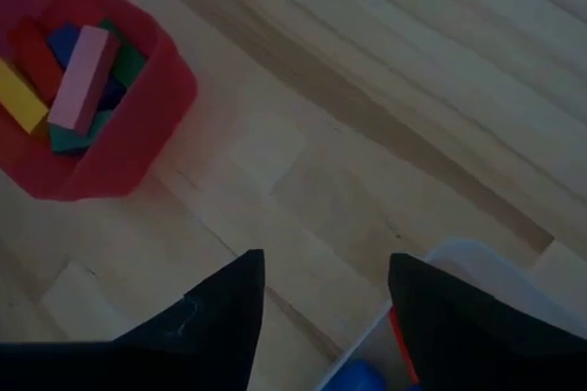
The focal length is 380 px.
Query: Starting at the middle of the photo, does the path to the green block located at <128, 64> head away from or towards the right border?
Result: Away from.
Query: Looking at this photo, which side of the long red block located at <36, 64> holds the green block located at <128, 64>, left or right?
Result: Right.
